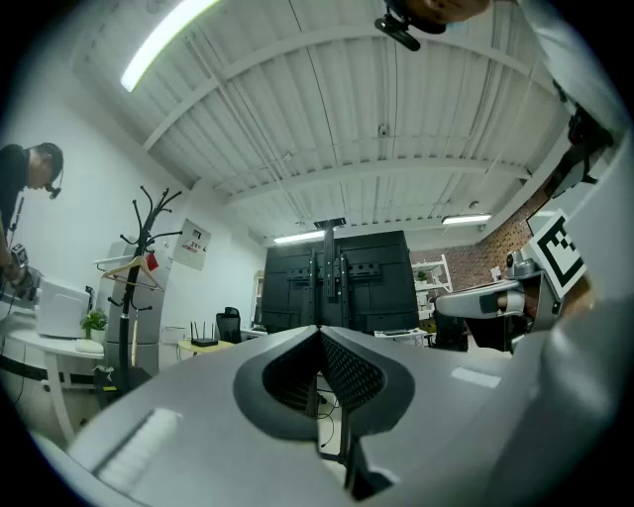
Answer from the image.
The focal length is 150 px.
depth of the point at x=261, y=215
~2.90 meters
Find which of the point at x=438, y=299 and the point at x=188, y=276 lies farther from the camera.
the point at x=188, y=276
How far does the point at x=252, y=332 lie from the point of view of this shot?
~2.12 meters
What's the camera's distance to the point at x=389, y=220?
~3.00 meters
